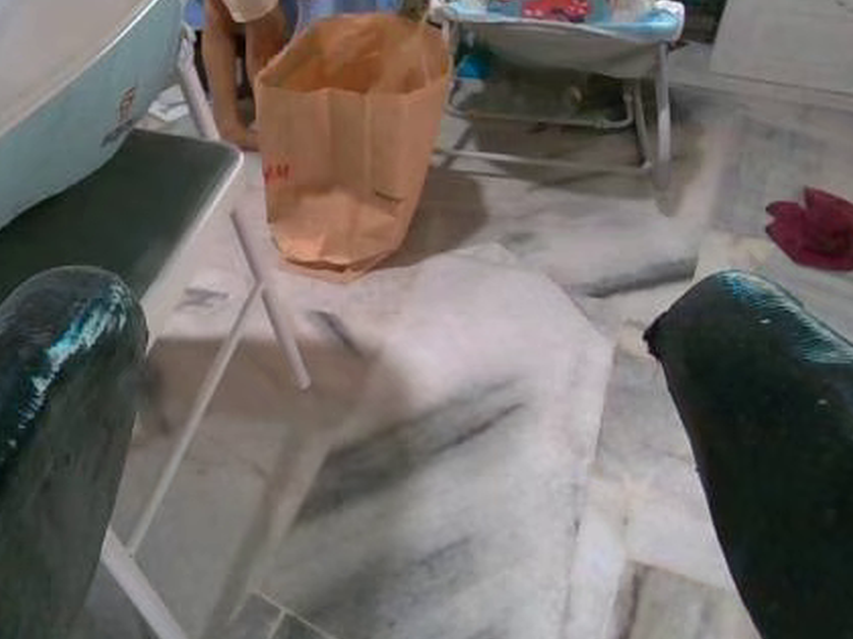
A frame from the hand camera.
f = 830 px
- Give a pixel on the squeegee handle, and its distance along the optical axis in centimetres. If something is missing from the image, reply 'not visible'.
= not visible
